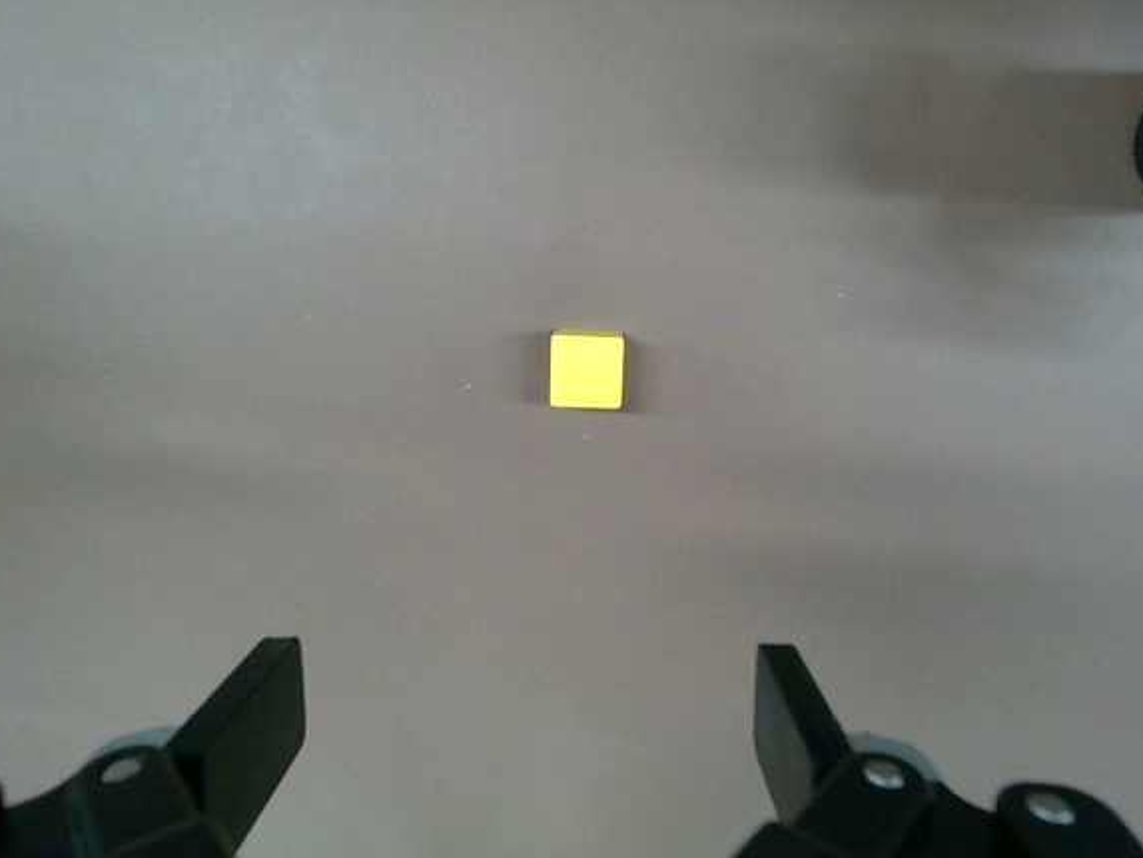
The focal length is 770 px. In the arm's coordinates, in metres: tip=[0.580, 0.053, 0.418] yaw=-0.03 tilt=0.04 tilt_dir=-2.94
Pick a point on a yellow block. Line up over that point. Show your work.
Yellow block: pixel (585, 358)
Where the gripper would land: (586, 400)
Gap right in the image ≈ 0.000 m
Gap up in the image ≈ 0.029 m
Image right, in the arm's axes = (cos(yaw), sin(yaw)) = (cos(-0.03), sin(-0.03)) = (1.000, -0.030)
Image up, in the arm's axes = (-sin(yaw), cos(yaw)) = (0.030, 1.000)
Move = gap right · image right + gap up · image up = 0.000 · (1.000, -0.030) + 0.029 · (0.030, 1.000) = (0.001, 0.029) m
New position = tip + move = (0.580, 0.053) + (0.001, 0.029) = (0.581, 0.082) m
Distance to move = √(0.001² + 0.029²) = 0.029 m
Lined up already (within 0.02 m)? 0.029 ≥ 0.02, so no
